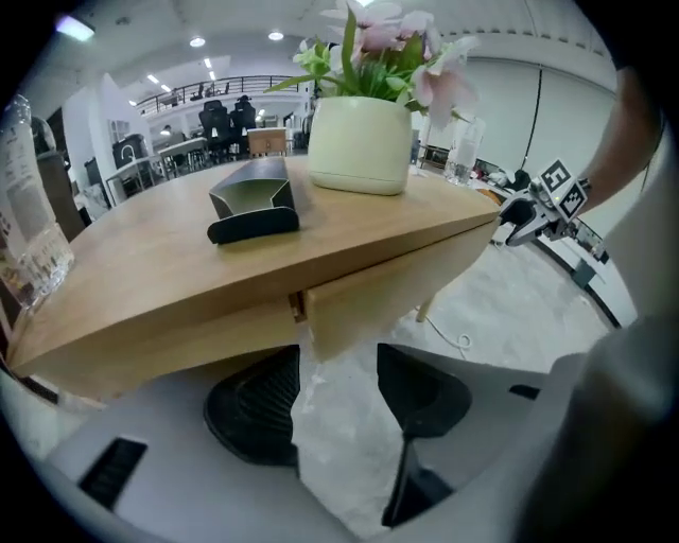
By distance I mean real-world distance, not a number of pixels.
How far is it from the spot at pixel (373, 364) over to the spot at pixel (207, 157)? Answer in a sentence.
A straight line from the spot at pixel (373, 364) to the spot at pixel (207, 157) would be 3.44 m long.
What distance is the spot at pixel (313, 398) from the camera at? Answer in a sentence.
Seen from the camera, the spot at pixel (313, 398) lies at a depth of 0.36 m.
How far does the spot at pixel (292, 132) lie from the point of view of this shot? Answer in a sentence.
Measured from the camera, the spot at pixel (292, 132) is 6.08 m away.
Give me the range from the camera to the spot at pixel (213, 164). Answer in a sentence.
Along the camera's viewing axis, the spot at pixel (213, 164) is 2.17 m out.
